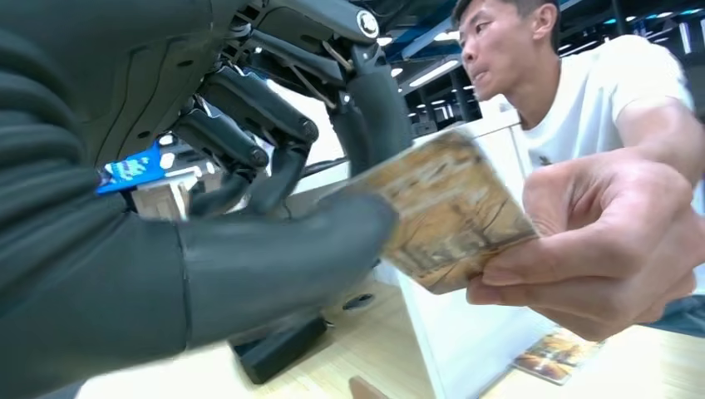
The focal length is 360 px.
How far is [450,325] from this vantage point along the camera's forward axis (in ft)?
1.093

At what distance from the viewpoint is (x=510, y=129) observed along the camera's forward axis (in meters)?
0.380

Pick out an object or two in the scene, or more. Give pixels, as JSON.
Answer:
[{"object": "worn yellowish-brown card", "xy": [453, 212]}]
